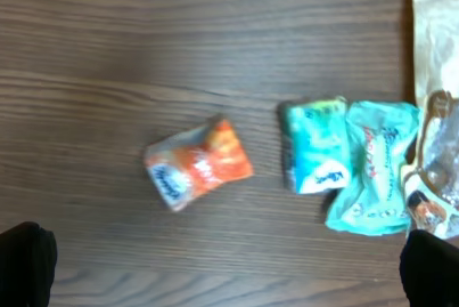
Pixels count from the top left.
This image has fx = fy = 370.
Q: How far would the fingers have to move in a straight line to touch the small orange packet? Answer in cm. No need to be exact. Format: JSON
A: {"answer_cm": 19}
